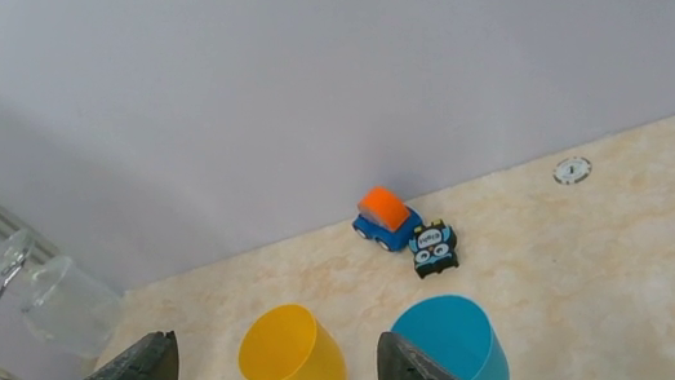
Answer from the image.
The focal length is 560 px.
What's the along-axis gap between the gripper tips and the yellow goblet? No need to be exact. around 157 millimeters
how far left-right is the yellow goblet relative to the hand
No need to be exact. 26 millimeters to the right
